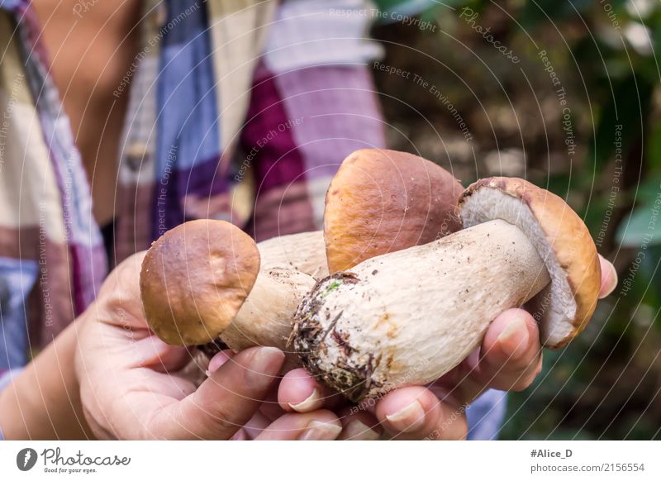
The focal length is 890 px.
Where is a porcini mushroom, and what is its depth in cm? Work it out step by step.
Pixel: (451, 292)
Edges: (302, 359), (587, 232)
Apparent span = √((587 − 302)² + (359 − 232)²) = 312 px
Actual span ≈ 12.9 cm
Depth = focal length × actual span / apparent span = 890 × 12.9 / 312 = 36.8 cm
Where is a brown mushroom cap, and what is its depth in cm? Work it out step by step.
Pixel: (549, 245)
Edges: (498, 177), (587, 321)
Apparent span = √((587 − 498)² + (321 − 177)²) = 169 px
Actual span ≈ 7.1 cm
Depth = focal length × actual span / apparent span = 890 × 7.1 / 169 = 37.4 cm
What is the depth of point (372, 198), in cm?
38.3
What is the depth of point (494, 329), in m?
0.376
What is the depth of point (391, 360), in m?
0.360
